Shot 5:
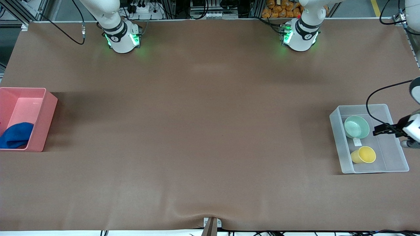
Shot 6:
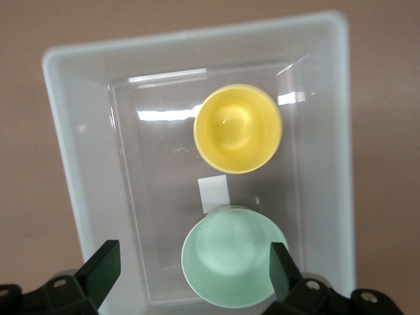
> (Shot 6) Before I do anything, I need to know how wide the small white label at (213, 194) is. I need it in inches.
approx. 1.4 inches
